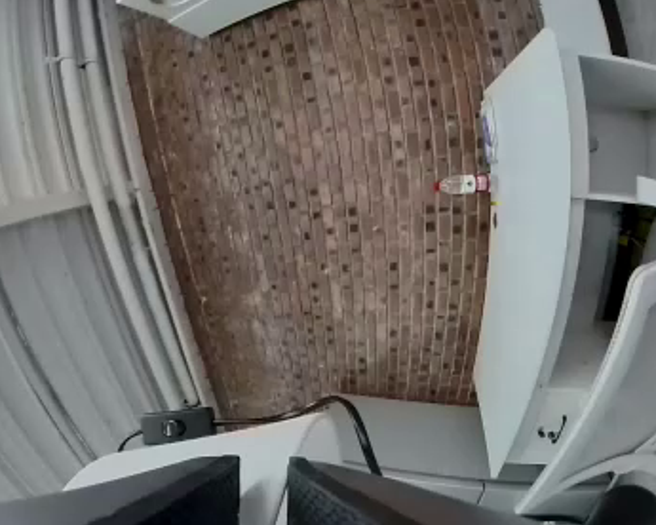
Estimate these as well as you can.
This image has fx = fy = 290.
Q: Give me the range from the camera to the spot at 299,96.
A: 1.29 m
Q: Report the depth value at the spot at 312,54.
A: 1.22 m
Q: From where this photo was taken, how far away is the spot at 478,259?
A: 1.31 m
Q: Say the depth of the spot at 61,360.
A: 1.14 m
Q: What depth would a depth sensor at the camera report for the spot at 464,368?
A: 1.45 m
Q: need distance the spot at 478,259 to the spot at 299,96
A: 1.09 m
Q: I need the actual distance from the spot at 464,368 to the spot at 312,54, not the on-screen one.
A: 1.69 m
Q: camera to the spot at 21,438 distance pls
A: 0.78 m
